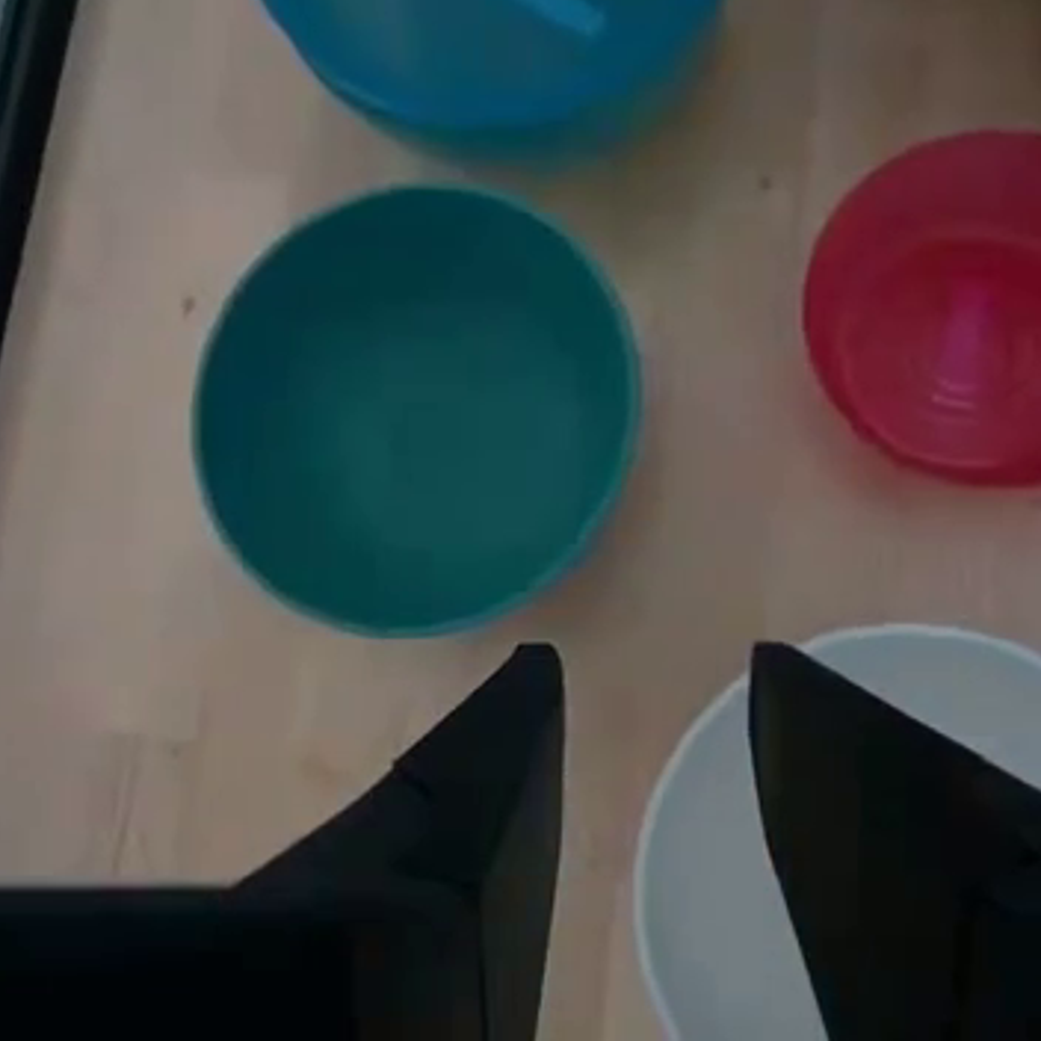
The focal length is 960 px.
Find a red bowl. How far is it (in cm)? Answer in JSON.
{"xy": [1004, 282], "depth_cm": 34.2}
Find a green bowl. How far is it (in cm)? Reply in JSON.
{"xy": [418, 371], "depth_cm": 36.7}
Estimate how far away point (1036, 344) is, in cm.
33.7
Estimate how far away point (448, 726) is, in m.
0.083
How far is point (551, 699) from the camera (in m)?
0.090
